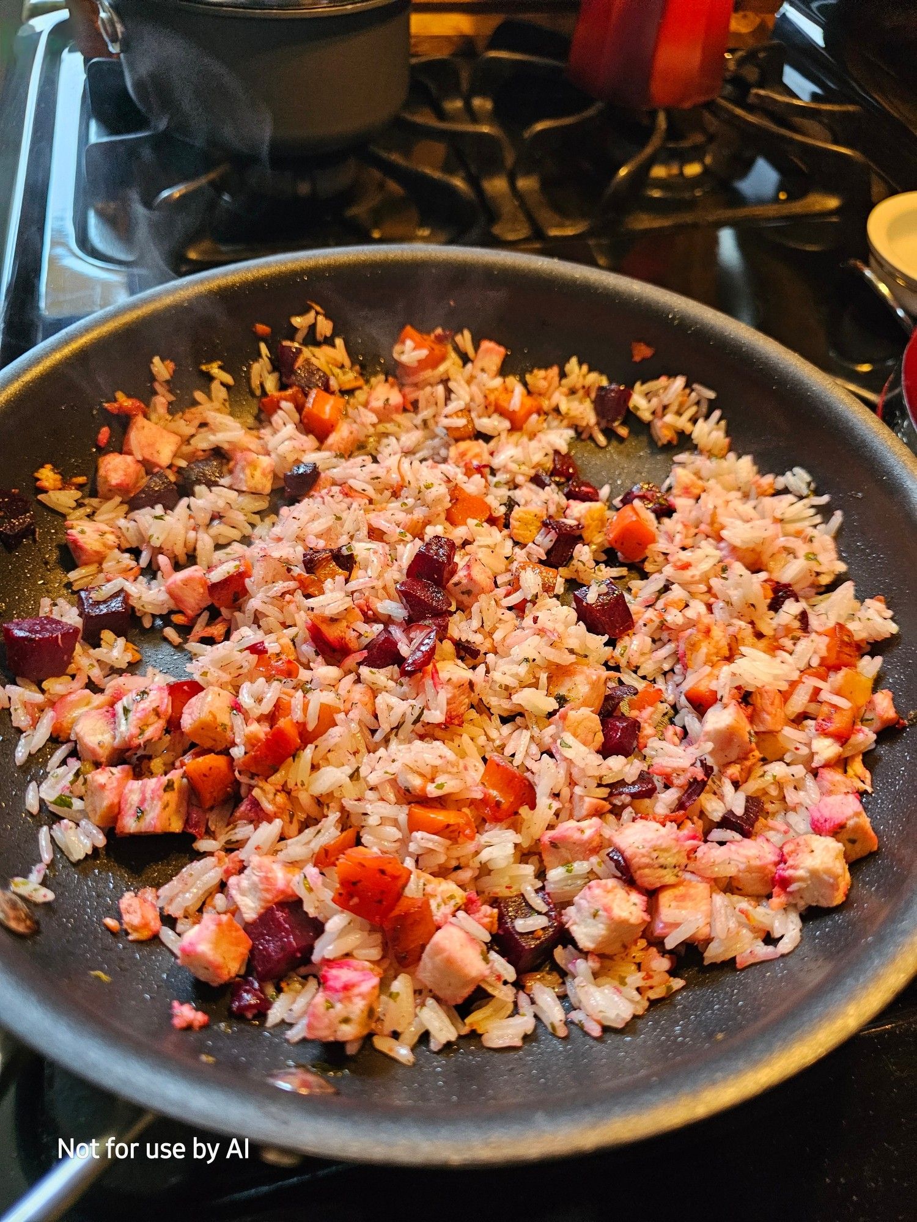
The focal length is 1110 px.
What's the camera's distance to the diced beet at (x=281, y=940)? Roughly is fine. Don't use digits.
Twelve inches
please estimate depth for the chicken cube at (x=654, y=850)
Roughly is fine. Don't use digits.
Thirteen inches
Estimate depth: the diced carrot at (x=369, y=883). Roughly is fine. Don't use digits.
Twelve inches
How far away does pixel (x=761, y=762) sit from the point where this was shot? Roughly is fine. Don't use digits.
Fourteen inches
Now determine: pixel (x=537, y=861) or pixel (x=163, y=10), which is farther from the camera?
Pixel (x=163, y=10)
Camera distance of pixel (x=269, y=887)? Roughly is fine. Don't use digits.
Twelve inches
how far apart the diced carrot at (x=369, y=883) and the chicken cube at (x=654, y=850)
Roughly is fine. Don't use digits.
Three inches
